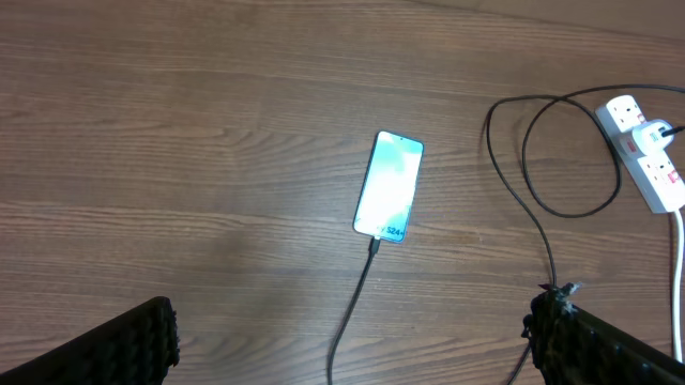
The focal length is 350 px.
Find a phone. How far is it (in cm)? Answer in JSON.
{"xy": [381, 218], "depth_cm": 50.4}
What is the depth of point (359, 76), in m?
0.547
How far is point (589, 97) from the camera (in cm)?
60.6
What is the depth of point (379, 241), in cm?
50.5
